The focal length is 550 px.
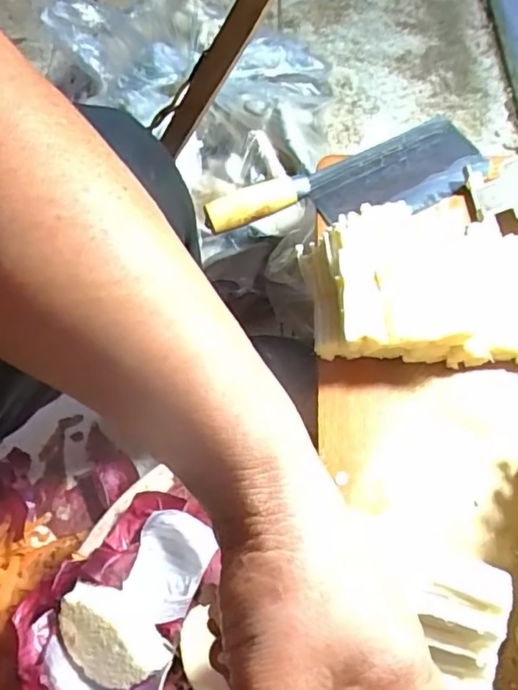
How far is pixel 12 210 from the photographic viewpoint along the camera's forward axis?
0.578ft

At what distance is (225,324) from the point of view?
205 mm

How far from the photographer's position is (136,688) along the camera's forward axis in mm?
403

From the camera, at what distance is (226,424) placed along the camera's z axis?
187 mm

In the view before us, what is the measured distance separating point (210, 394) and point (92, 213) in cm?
7.2

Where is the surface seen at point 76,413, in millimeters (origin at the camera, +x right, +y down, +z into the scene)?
(-229, 86, 690)

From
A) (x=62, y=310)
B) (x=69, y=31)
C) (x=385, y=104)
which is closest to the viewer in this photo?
(x=62, y=310)

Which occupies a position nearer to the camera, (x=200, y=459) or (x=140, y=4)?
(x=200, y=459)

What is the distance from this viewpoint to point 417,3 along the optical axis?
3.438ft

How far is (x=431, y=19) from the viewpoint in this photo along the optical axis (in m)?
1.028

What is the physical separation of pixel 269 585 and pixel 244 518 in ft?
0.074

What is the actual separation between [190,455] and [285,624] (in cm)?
6.4

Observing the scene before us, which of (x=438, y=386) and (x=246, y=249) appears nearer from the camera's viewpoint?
(x=438, y=386)

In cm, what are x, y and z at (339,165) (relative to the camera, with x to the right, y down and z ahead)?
(7.6, -17.0, 51.8)

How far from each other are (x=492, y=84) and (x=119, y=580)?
988mm

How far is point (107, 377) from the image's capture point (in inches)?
7.80

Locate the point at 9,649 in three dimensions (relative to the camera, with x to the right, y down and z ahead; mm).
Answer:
(-255, 311, 562)

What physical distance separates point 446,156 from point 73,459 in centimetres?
53.9

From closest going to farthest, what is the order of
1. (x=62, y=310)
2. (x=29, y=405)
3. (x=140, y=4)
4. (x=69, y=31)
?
1. (x=62, y=310)
2. (x=29, y=405)
3. (x=69, y=31)
4. (x=140, y=4)

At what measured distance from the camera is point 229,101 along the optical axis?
644mm

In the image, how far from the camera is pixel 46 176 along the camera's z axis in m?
0.178

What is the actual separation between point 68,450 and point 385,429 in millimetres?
431

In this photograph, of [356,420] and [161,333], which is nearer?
[161,333]
